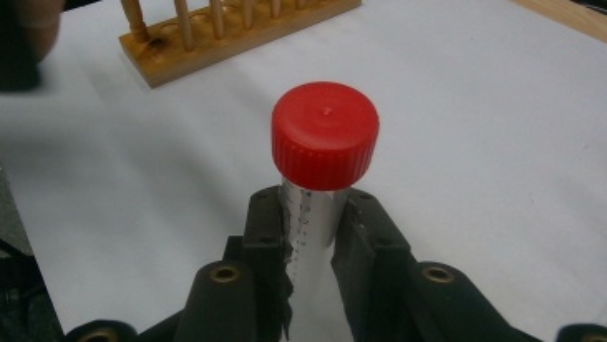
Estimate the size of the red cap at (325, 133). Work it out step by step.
Physical size ≈ 1.8 cm
Edges: (325, 82), (325, 190)
Apparent size = 190 - 82 = 108 px
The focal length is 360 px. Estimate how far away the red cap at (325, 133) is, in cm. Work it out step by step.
Depth = focal length * physical size / apparent size = 360 * 1.8 / 108 = 6.0 cm
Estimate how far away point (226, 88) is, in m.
0.31
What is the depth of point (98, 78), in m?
0.32
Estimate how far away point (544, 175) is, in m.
0.25
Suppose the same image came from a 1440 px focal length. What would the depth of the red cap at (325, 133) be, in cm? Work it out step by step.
Depth = focal length * physical size / apparent size = 1440 * 1.8 / 108 = 24.0 cm
